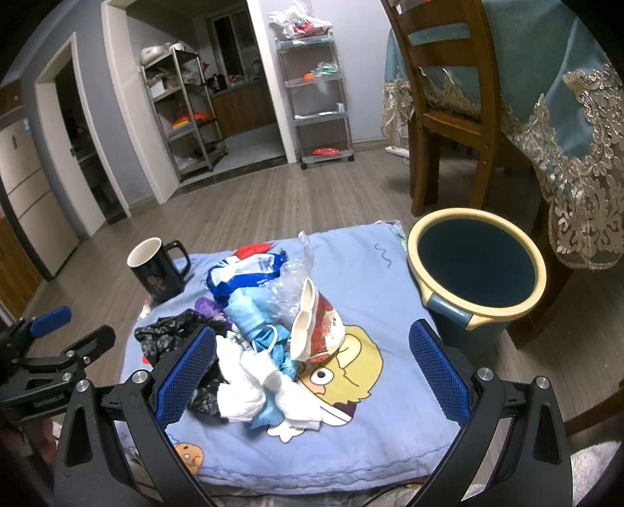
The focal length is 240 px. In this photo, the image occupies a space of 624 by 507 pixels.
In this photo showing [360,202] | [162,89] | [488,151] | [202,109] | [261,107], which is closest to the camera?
[488,151]

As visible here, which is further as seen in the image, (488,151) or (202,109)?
(202,109)

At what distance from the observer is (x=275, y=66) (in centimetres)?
114.7

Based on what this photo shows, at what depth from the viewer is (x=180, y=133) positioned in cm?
171.6

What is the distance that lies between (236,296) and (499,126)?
59.8 cm

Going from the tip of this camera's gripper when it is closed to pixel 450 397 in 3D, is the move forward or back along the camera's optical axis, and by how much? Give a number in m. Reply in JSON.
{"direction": "back", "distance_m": 0.063}

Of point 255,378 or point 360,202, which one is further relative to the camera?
point 360,202

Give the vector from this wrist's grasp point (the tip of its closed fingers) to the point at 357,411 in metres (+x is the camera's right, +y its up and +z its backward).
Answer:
(0.049, -0.136, -0.097)

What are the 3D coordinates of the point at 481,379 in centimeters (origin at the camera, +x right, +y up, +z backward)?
(5.9, -4.2, -6.0)

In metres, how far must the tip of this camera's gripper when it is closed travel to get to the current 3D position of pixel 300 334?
0.140

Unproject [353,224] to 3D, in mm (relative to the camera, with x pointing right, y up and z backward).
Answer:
(155, 126, -911)

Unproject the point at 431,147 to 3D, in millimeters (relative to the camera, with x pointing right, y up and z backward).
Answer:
(423, 392, -718)

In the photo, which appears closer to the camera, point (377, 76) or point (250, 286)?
point (250, 286)

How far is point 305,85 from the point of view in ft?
4.028

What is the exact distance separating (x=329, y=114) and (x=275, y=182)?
0.530 meters

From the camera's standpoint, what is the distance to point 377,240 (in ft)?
1.397

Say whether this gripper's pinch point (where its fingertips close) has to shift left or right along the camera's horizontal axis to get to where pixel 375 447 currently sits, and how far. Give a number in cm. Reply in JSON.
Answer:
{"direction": "right", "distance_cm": 6.5}

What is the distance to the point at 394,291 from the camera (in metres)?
0.340

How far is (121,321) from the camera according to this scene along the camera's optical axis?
738 mm

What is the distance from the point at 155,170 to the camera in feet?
5.167

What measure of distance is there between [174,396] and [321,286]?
0.322 m

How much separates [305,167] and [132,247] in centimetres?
124.9

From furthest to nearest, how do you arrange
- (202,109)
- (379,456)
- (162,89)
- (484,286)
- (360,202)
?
(202,109)
(162,89)
(360,202)
(484,286)
(379,456)

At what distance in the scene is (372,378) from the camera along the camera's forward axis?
10.06 inches

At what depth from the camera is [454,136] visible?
49.5cm

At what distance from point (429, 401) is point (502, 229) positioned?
36.4cm

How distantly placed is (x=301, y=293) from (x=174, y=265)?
0.957ft
